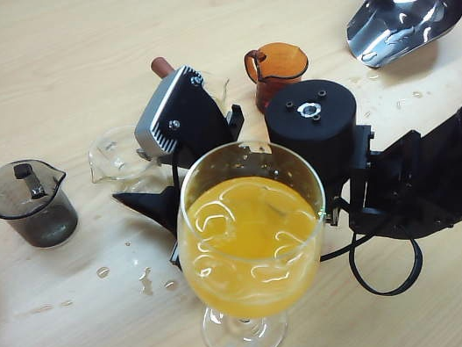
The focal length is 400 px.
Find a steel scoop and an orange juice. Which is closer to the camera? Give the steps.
Steel scoop: pixel (386, 30), depth ≈ 54.2 cm
Orange juice: pixel (250, 245), depth ≈ 20.6 cm
Comparison: 20.6 < 54.2
Closer: orange juice
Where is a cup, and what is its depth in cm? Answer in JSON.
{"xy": [277, 65], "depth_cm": 44.1}
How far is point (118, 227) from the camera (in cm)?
38.3
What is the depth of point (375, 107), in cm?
49.5
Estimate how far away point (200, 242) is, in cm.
18.6
